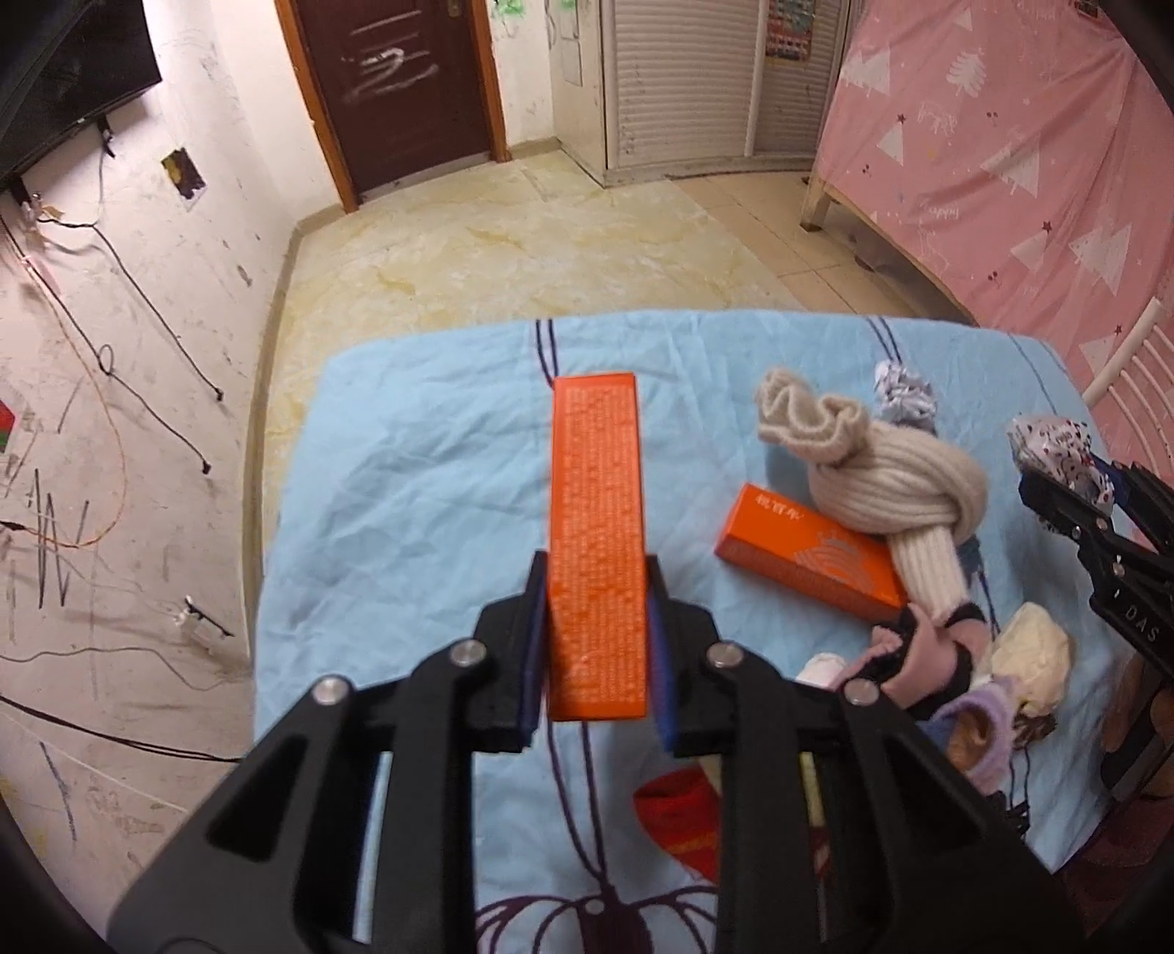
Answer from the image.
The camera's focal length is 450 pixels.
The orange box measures 2.3 centimetres across.
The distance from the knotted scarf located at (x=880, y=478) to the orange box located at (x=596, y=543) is 10.4 centimetres.
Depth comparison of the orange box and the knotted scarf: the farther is the knotted scarf.
